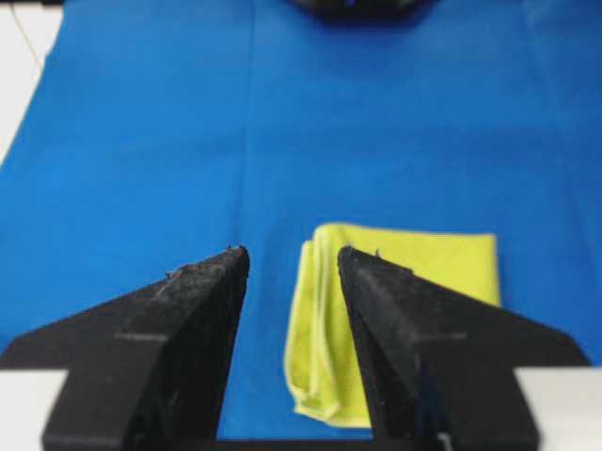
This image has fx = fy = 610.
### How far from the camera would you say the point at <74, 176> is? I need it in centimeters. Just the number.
56

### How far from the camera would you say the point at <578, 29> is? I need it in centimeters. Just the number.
66

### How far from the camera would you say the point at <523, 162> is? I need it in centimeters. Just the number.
55

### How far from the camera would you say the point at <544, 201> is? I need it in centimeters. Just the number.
52

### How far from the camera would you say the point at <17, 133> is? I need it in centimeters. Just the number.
60

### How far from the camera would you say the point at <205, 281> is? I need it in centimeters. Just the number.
11

